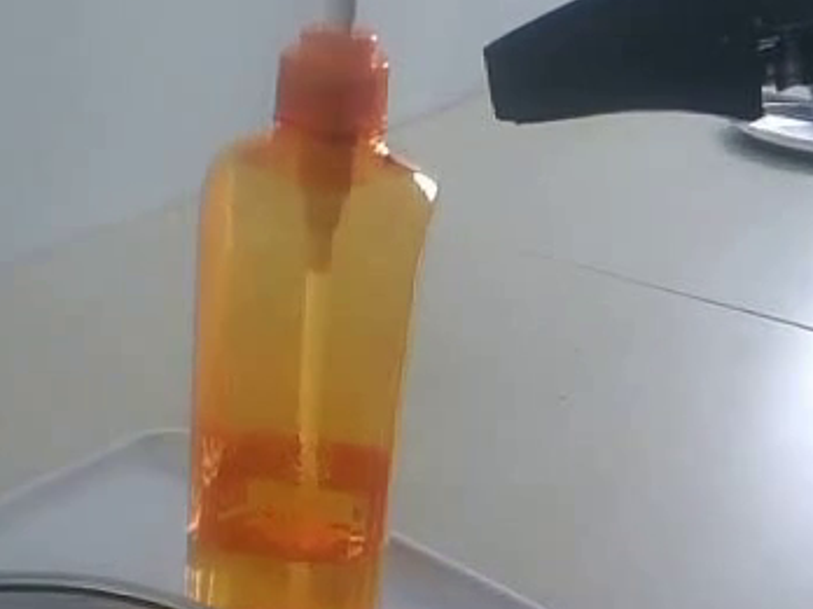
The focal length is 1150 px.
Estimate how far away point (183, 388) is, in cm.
66.4
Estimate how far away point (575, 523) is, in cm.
55.9
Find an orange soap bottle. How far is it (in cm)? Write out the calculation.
Position in the image: (316, 218)
Edge pixels: (196, 309), (406, 340)
Span in the image = √((406 − 196)² + (340 − 309)²) = 212 px
Actual span ≈ 6.9 cm
Distance = focal length × actual span ÷ span in the image = 1150 × 6.9 ÷ 212 = 37.4 cm
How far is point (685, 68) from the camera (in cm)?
35.2
